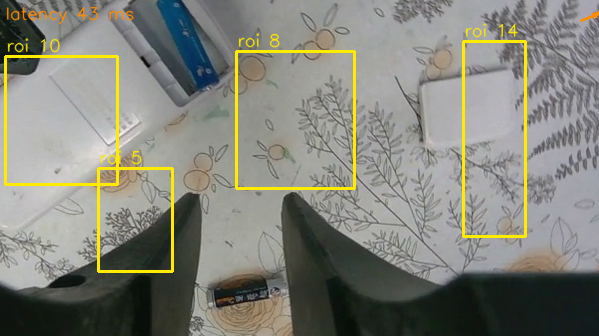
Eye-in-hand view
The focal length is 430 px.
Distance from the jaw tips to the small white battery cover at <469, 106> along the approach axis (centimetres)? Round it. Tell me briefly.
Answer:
Roughly 7 cm ahead of the tips.
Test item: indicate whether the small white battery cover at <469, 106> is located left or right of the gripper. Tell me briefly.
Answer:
Right, no doubt.
